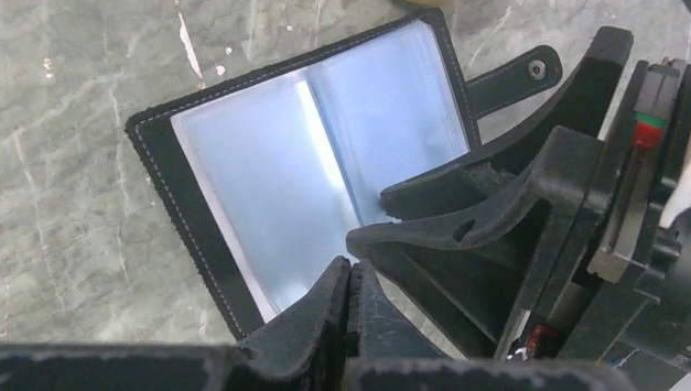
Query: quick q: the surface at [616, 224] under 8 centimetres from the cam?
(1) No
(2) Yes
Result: (1)
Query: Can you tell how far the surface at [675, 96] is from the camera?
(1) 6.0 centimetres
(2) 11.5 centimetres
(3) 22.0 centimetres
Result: (2)
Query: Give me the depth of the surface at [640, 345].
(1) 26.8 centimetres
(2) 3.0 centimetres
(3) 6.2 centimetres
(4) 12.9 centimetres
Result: (4)
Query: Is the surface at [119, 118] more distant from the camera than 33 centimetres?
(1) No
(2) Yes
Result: (1)
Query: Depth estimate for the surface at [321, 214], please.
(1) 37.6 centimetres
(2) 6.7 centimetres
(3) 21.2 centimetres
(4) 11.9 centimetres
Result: (3)
